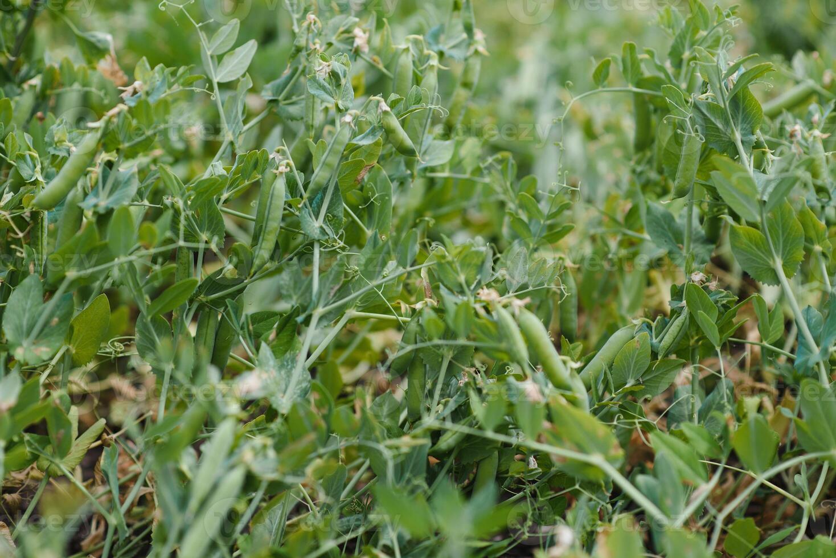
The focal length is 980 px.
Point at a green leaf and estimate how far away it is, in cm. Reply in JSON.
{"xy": [761, 250], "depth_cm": 56.7}
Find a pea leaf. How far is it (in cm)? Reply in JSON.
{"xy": [89, 330], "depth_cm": 56.0}
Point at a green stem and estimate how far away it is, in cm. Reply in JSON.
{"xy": [577, 458], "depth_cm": 48.3}
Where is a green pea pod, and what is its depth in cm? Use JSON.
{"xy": [270, 221], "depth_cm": 56.0}
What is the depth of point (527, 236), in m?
0.659
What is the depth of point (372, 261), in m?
0.572
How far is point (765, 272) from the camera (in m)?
0.576
